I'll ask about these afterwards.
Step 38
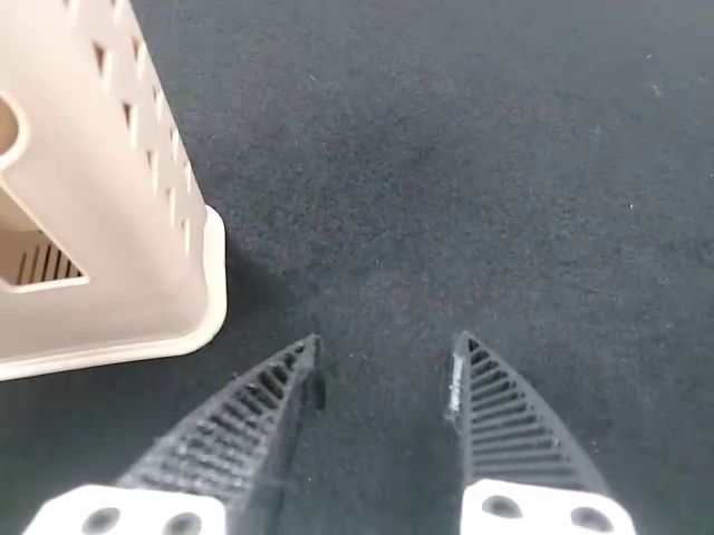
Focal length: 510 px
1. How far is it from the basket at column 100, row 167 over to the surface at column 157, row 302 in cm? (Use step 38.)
roughly 5.5 cm
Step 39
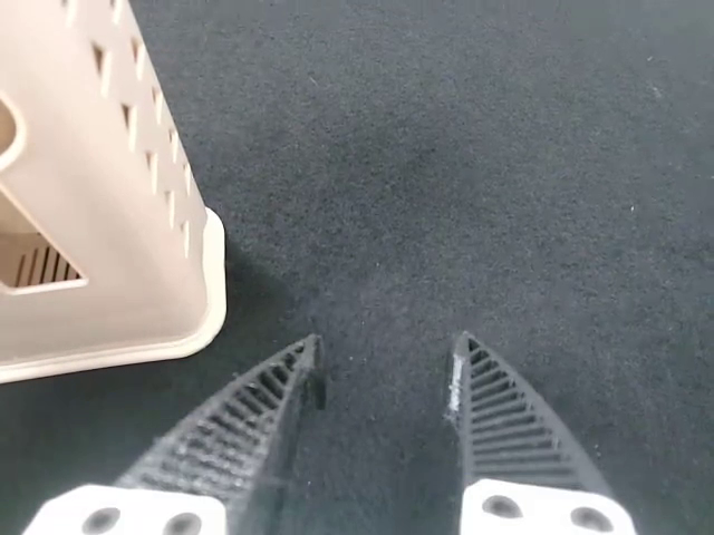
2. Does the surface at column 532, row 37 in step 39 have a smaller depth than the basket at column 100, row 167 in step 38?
nope
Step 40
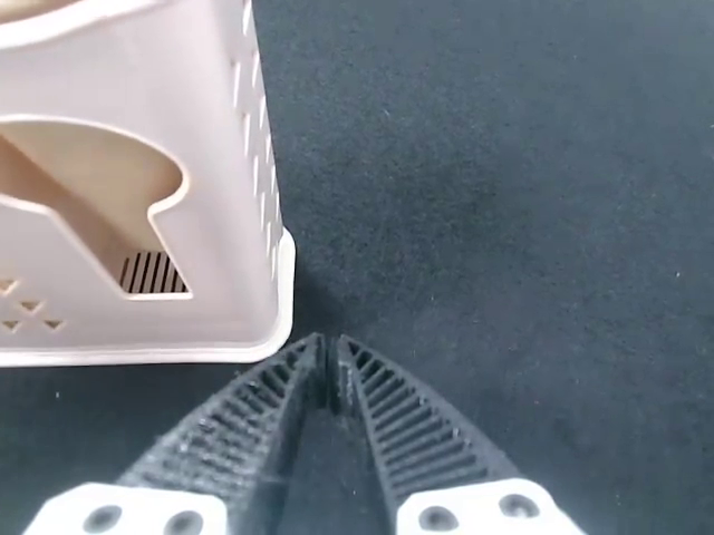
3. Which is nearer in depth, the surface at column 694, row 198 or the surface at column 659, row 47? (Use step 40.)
the surface at column 694, row 198
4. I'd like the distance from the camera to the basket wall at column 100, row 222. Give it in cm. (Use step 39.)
roughly 12.0 cm
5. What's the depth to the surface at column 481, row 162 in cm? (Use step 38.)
roughly 22.2 cm
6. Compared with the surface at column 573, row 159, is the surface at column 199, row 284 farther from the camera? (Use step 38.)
nope
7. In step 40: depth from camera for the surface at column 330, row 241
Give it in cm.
roughly 22.6 cm
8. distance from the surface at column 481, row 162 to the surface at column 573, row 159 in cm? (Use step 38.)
roughly 4.0 cm
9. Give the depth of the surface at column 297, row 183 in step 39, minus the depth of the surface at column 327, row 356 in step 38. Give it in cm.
3.9 cm
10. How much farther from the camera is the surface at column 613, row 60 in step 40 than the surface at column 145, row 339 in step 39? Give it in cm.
11.9 cm
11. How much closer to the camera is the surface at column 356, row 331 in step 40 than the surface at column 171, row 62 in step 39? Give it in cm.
5.2 cm
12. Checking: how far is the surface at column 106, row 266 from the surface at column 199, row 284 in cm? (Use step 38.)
roughly 3.9 cm
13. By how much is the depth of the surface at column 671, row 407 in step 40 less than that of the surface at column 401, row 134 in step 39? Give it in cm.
3.8 cm
